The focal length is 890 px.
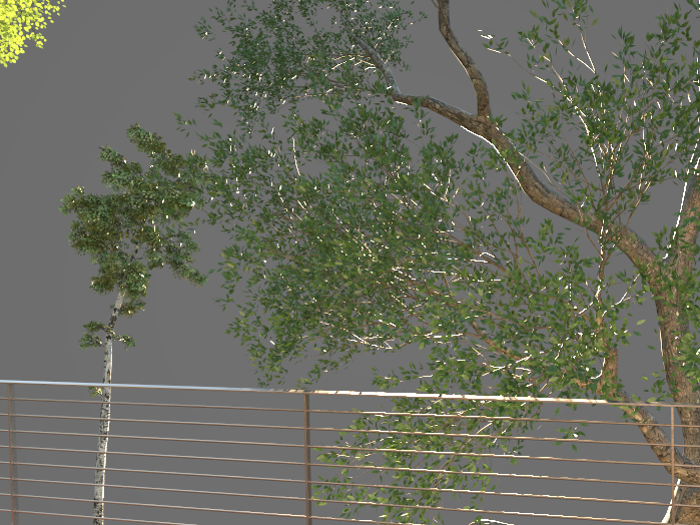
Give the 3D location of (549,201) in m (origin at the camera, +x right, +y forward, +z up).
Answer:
(2.56, 11.18, 0.78)

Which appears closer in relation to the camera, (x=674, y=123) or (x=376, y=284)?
(x=674, y=123)

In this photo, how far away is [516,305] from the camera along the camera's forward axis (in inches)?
294

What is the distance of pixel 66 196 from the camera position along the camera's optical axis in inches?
899

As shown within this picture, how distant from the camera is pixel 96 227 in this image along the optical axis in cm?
2379

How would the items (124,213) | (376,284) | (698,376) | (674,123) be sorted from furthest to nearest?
(124,213) > (376,284) > (698,376) > (674,123)

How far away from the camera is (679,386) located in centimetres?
1105

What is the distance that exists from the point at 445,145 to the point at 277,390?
524 centimetres

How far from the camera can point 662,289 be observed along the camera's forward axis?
6.35m

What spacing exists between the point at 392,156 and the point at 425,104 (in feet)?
12.7

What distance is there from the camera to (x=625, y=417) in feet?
20.7

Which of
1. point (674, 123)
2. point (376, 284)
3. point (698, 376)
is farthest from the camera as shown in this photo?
point (376, 284)

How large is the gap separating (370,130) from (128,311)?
15.8m

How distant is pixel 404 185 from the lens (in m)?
7.40

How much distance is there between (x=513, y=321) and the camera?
22.2 ft

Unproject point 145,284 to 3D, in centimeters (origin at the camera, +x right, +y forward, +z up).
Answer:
(-478, 2184, -52)

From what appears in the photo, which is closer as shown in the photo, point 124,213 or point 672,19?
point 672,19

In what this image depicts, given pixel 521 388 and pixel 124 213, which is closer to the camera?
pixel 521 388

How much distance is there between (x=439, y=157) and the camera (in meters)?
7.78

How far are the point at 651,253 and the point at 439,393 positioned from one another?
5.71 meters

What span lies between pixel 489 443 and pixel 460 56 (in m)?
5.03

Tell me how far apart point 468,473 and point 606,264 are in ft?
14.9

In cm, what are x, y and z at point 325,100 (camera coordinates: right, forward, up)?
(-22, 866, 156)
